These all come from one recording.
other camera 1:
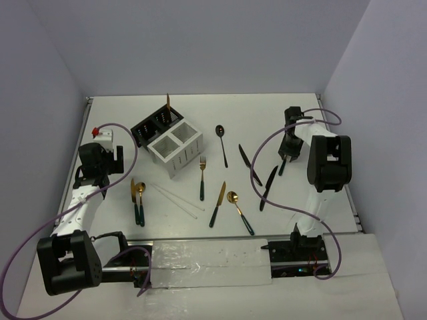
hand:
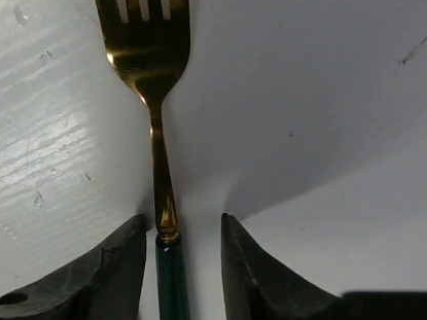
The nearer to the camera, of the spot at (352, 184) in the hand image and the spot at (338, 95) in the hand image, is the spot at (338, 95) in the hand image.
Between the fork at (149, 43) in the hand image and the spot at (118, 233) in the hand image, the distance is 5.6 centimeters.
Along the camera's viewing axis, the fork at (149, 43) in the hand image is 10.8 centimeters out.
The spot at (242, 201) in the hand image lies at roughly 14.5 centimeters from the camera.
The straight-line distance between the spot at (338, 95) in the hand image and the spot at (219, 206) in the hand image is 5.5 centimeters.
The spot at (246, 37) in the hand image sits 11.3 centimeters from the camera.
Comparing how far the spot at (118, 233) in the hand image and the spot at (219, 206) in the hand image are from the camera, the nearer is the spot at (118, 233) in the hand image.
